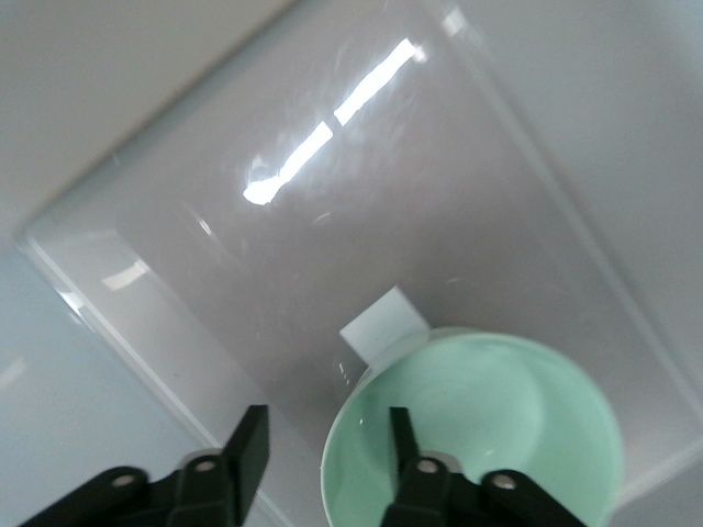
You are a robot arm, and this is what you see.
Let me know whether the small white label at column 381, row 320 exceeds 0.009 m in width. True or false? True
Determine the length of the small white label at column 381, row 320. 0.036 m end to end.
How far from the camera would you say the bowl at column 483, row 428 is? Close to 0.217 m.
